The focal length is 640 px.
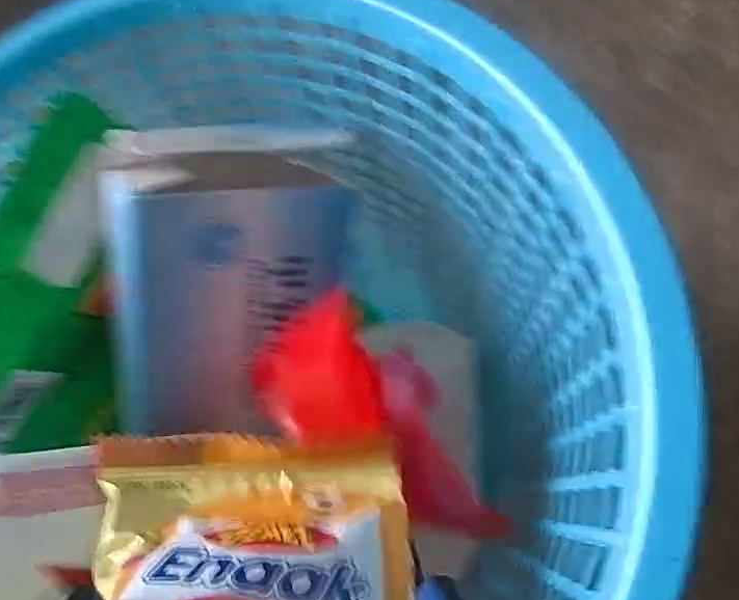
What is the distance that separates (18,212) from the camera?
0.18 meters

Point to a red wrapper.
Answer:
(332,372)

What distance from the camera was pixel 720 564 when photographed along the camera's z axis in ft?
0.83

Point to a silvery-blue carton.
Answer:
(228,278)

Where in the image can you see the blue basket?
(643, 403)

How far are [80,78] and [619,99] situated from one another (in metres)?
0.29

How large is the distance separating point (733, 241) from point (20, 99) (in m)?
0.33

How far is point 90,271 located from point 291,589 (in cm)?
14.1

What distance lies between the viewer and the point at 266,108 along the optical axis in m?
0.18

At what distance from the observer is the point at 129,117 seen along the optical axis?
0.19 m

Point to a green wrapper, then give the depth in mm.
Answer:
(20, 299), 190 mm

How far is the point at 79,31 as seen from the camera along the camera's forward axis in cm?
15.8

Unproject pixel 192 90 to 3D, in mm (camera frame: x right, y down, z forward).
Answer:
(-49, -64, 179)

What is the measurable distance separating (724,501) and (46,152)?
0.32 m

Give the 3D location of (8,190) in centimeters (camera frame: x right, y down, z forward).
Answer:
(-11.3, -4.1, 18.0)

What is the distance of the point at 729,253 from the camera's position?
30.3 centimetres

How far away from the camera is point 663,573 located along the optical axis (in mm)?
96

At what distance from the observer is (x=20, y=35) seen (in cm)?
16.1
